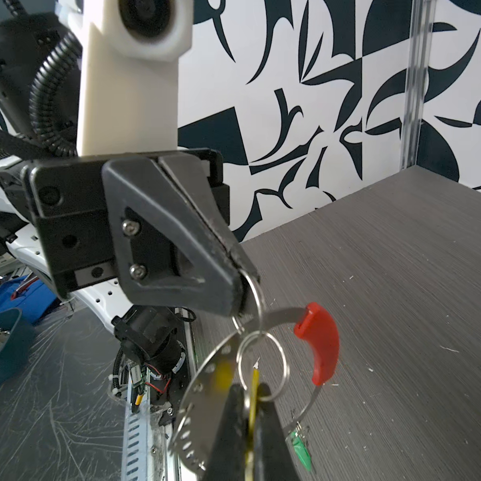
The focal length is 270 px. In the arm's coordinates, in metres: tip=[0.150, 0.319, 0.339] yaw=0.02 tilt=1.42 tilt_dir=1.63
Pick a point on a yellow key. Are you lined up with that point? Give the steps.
Yellow key: at (255, 380)
Going straight down, the gripper lands: below the picture
Error right in the picture ≈ 0.005 m
Error up in the picture ≈ 0.002 m
Picture right, in the arm's axes = (cos(yaw), sin(yaw)) = (cos(0.02), sin(0.02)) = (1.000, 0.020)
Picture up, in the arm's axes = (-sin(yaw), cos(yaw)) = (-0.020, 1.000)
Move = error right * picture right + error up * picture up = 0.005 * (1.000, 0.020) + 0.002 * (-0.020, 1.000) = (0.005, 0.002) m
Target = tip + move = (0.150, 0.319) + (0.005, 0.002) = (0.155, 0.321) m
Length of the move = sqrt(0.005^2 + 0.002^2) = 0.005 m
Lined up (within 0.02 m)? 0.005 < 0.02, so yes
